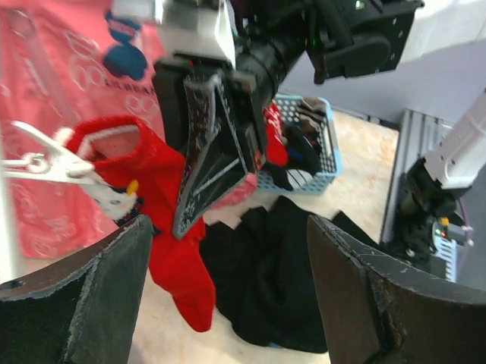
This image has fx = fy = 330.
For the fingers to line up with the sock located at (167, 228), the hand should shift five centimetres to the left.
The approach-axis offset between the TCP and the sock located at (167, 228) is six centimetres.
